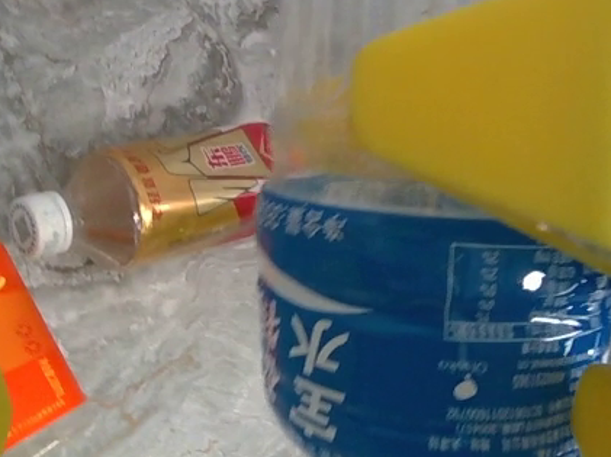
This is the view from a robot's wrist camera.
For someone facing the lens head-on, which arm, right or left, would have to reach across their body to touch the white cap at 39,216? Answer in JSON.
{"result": "left"}

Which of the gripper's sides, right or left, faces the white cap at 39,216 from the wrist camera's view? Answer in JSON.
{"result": "left"}

